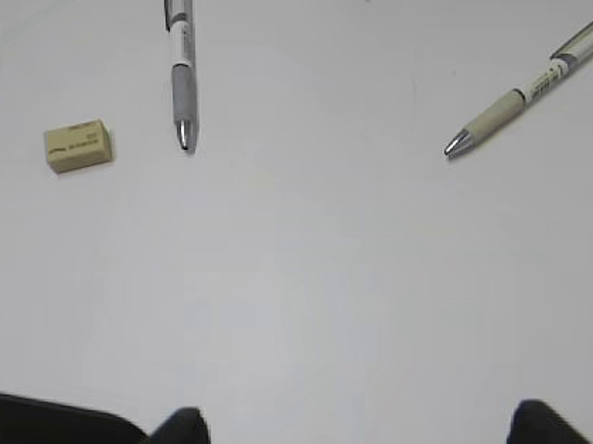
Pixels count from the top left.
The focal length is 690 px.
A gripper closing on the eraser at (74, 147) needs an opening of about 2 centimetres.
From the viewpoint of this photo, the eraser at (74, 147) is 38 centimetres away.
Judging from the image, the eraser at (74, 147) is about 3 centimetres long.
